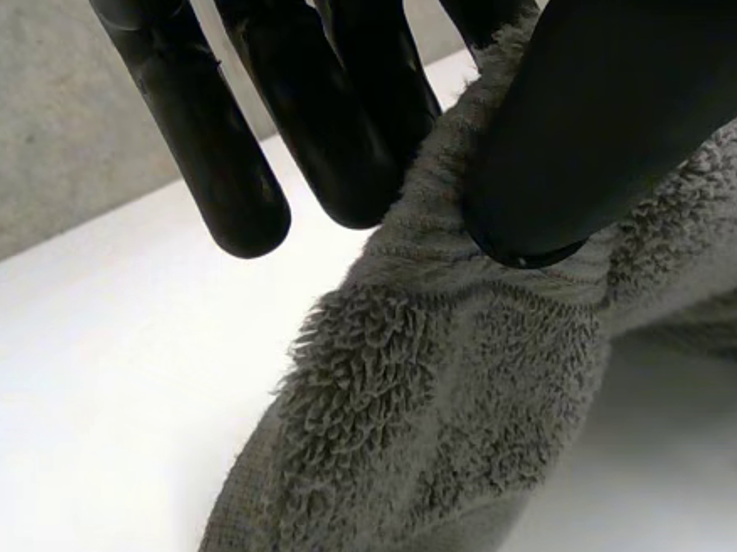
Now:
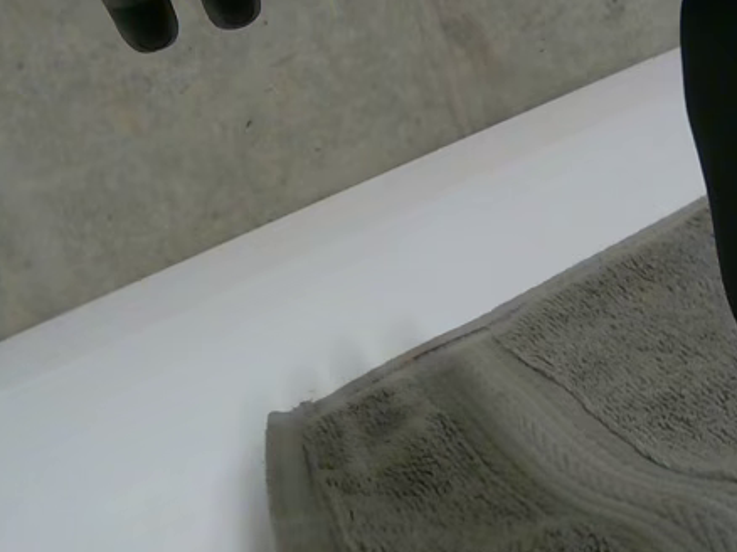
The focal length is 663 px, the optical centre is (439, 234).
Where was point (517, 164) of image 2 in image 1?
[295, 175]
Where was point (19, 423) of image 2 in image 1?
out of view
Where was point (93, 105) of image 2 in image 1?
out of view
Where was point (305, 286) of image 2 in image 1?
[93, 301]
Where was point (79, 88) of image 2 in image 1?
out of view
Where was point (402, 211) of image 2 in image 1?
[189, 222]
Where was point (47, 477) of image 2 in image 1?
out of view
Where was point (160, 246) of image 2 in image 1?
out of view
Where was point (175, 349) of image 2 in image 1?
out of view
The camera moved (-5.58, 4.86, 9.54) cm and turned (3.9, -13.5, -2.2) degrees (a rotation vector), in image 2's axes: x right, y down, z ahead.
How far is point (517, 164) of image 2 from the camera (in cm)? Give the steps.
Match in image 1: (295, 175)
Lens distortion: small
With the camera's turn undone = (295, 175) rotated by (-3.9, 13.5, 2.2) degrees = (455, 219)
Shift in x = 455 - 517 = -62 px
Pixels from centre = 455 - 439 = 16 px
Depth = (focal length × move right - pixels from centre × move ahead) / shift = (663 × (-5.58) - 16 × 9.54) / (-62) = (-3699.54 - 152.64) / (-62) = -3852.18 / (-62) = 62.1 cm
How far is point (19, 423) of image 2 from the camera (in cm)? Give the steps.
Match in image 1: out of view, so can't triangulate
Estimated depth ≈ 45.9 cm
